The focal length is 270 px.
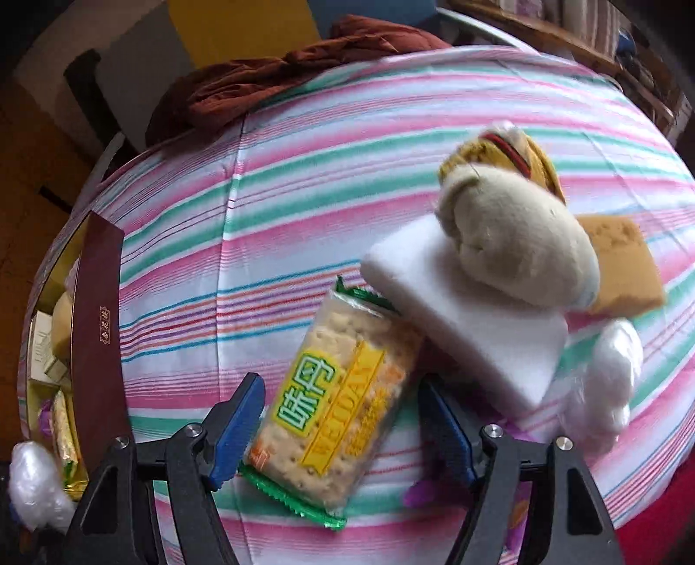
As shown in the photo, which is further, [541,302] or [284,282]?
[284,282]

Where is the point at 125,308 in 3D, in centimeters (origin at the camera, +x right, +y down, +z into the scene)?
(-19.7, 1.9, 17.7)

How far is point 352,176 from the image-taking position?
17.6 cm

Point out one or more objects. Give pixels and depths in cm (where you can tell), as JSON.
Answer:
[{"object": "tan sponge", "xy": [621, 260]}, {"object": "white foam block", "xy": [469, 313], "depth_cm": 9.5}, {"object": "purple packet", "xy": [421, 492], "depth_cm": 9.0}, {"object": "rolled cream sock", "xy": [516, 243], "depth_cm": 7.5}, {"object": "green-edged cracker packet", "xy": [334, 404], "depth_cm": 10.0}, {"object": "yellow plush", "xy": [499, 152], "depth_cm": 10.7}]

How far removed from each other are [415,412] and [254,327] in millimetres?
97

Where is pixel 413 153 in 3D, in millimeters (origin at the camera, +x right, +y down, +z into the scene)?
(48, -96, 177)

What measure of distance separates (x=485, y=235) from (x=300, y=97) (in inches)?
10.52

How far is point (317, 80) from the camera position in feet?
0.773

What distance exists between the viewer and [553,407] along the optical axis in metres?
0.095

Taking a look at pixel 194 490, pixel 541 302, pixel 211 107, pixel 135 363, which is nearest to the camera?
pixel 194 490

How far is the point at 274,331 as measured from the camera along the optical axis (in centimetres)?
14.0

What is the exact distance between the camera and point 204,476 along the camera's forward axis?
51 millimetres

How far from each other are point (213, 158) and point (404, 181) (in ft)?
0.630

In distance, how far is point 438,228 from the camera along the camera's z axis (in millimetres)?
121

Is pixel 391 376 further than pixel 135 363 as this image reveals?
No

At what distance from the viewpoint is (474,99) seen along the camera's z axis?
199mm

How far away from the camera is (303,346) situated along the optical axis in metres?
0.113

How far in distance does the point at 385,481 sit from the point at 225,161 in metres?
0.274
